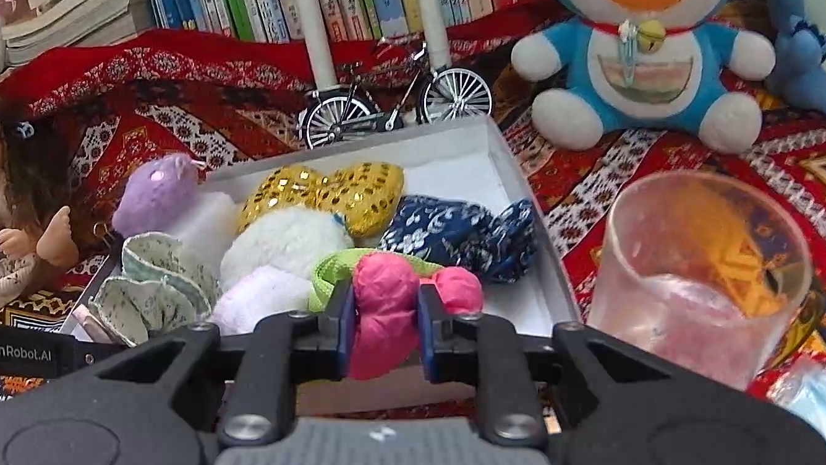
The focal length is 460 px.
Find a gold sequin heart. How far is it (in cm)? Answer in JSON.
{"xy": [328, 189], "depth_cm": 31.0}
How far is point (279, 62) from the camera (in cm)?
43.5
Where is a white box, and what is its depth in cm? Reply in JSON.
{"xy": [504, 161], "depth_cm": 31.2}
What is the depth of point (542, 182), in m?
0.325
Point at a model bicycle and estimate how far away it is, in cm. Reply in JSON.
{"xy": [390, 105], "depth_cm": 41.7}
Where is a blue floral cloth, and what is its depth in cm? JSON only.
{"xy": [458, 235], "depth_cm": 23.5}
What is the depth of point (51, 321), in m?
0.296
